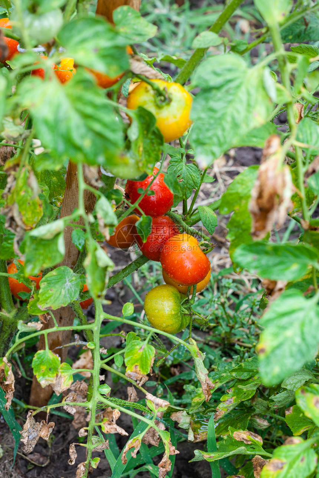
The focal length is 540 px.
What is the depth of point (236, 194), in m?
0.441
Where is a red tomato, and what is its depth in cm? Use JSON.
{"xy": [184, 260], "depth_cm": 59.3}
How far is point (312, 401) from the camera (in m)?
0.443
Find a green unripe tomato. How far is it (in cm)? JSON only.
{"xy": [165, 309], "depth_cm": 60.5}
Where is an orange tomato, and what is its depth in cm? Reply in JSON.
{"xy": [185, 287], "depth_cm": 65.2}
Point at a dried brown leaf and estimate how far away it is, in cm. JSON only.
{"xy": [271, 191], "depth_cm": 39.0}
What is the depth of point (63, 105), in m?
0.365
